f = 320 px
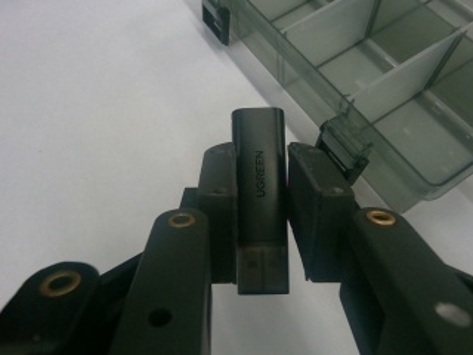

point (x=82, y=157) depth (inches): 7
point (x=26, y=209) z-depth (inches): 7
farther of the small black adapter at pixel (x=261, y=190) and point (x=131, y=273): small black adapter at pixel (x=261, y=190)
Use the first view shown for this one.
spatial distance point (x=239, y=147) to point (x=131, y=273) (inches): 2
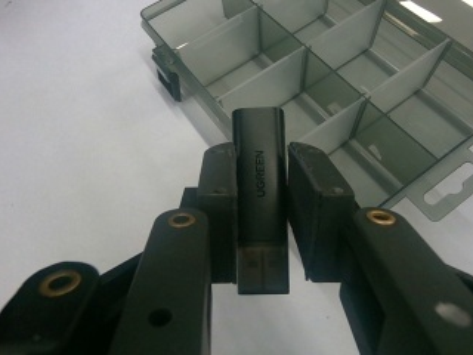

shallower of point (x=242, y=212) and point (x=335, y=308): point (x=242, y=212)
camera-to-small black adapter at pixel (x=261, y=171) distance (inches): 4
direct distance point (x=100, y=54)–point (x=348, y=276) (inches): 10
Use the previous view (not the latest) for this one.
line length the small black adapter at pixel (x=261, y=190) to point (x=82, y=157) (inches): 5
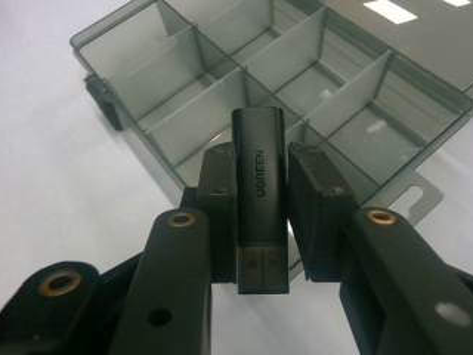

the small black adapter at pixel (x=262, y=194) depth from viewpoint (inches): 4
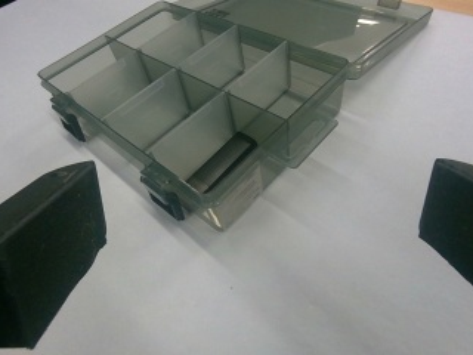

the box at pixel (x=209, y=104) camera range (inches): 8
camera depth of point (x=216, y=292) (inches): 7
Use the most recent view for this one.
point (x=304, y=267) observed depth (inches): 7
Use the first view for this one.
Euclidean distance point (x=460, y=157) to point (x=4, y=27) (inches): 12
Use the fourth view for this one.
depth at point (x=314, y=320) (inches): 6
